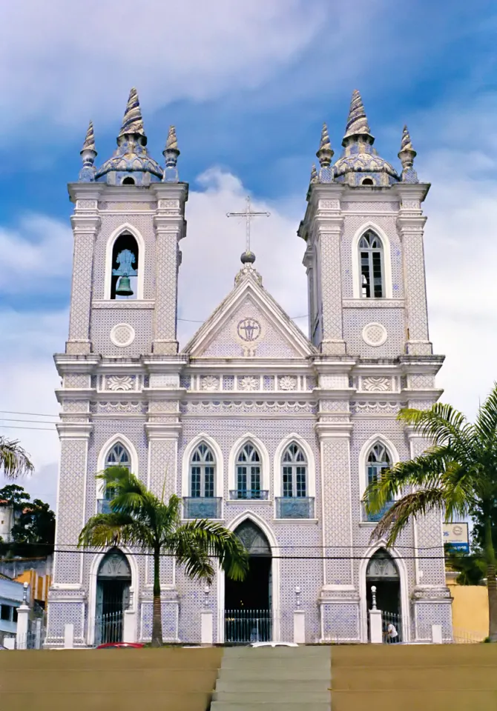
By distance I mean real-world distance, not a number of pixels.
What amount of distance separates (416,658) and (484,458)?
15.6ft

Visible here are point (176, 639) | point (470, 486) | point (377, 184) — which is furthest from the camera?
point (377, 184)

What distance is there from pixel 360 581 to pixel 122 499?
8.57 meters

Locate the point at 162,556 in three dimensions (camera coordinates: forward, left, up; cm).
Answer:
(2727, 232, -546)

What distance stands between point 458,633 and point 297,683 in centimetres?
1398

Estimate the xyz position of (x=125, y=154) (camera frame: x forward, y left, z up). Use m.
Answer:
(32.06, 3.91, 6.42)

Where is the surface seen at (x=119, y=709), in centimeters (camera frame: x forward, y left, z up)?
(1447, 185, -509)

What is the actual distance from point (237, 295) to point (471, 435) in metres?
11.9

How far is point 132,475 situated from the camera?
73.5 feet

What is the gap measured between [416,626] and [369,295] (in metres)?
9.93

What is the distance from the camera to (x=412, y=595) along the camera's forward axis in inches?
1072

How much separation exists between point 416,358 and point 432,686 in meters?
15.3

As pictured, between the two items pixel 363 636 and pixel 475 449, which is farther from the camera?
pixel 363 636

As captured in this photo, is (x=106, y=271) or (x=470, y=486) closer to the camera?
(x=470, y=486)

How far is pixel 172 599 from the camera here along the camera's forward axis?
87.8 feet

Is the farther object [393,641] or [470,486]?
[393,641]

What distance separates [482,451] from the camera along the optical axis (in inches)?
770

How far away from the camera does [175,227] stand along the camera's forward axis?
30531 millimetres

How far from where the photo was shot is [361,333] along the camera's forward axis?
2997 cm

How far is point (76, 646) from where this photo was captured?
86.6ft

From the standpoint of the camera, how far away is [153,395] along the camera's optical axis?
28.6 meters

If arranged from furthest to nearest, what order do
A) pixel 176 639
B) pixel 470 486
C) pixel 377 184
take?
1. pixel 377 184
2. pixel 176 639
3. pixel 470 486

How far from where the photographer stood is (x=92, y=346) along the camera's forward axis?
96.7 feet
